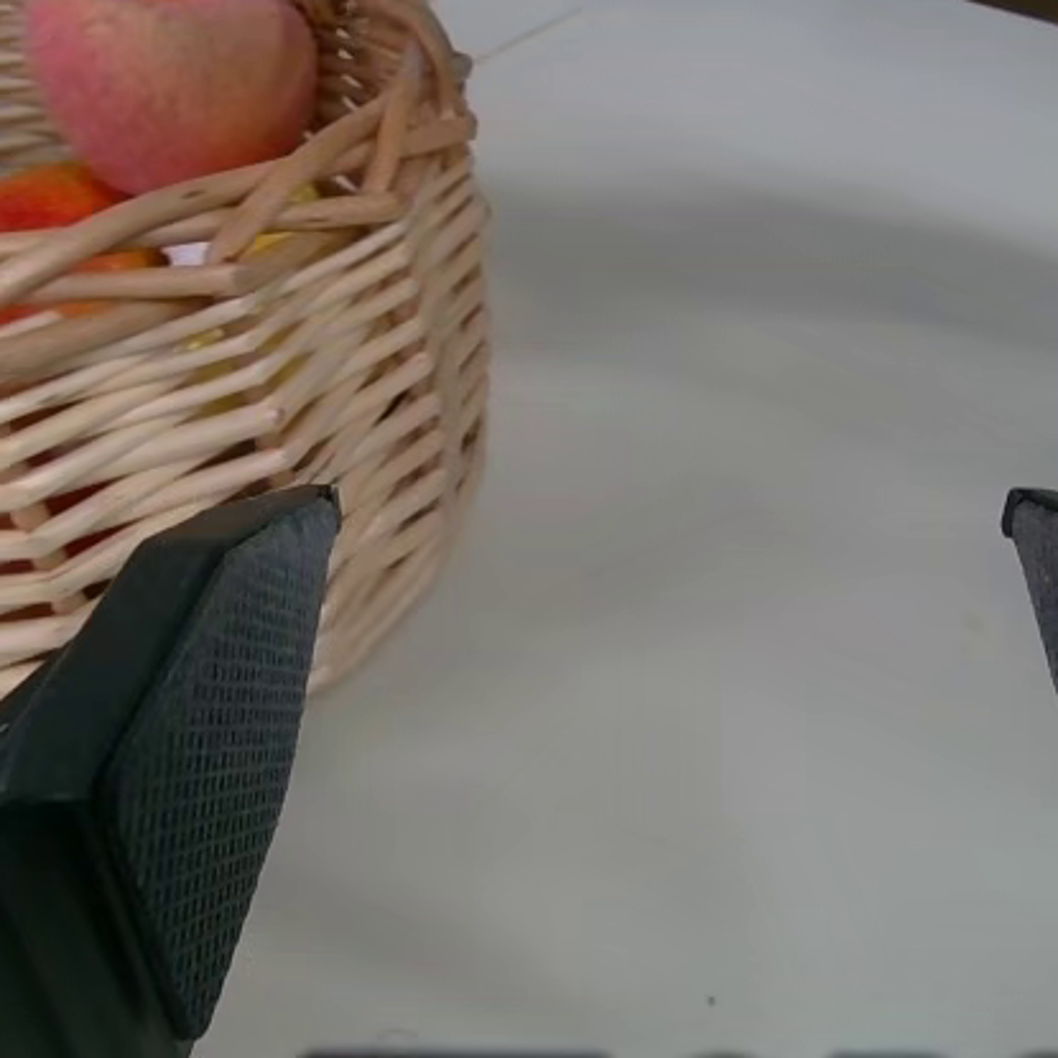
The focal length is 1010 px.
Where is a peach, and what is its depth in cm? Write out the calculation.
Location: (169, 65)
Opposite edges: (36, 83), (300, 14)
Apparent span = √((300 - 36)² + (83 - 14)²) = 273 px
Real span ≈ 6.0 cm
Distance from the camera = focal length · real span / apparent span = 1010 · 6.0 / 273 = 22.2 cm
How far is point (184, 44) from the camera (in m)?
0.22
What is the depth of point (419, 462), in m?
0.20
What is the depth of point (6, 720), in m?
0.06
